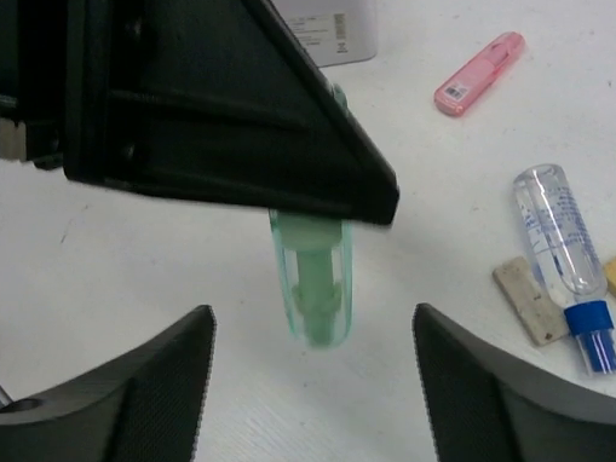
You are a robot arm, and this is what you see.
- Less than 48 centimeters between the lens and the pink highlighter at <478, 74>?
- yep
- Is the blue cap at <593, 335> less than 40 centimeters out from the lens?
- yep
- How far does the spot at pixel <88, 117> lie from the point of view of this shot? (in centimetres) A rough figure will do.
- roughly 11 centimeters
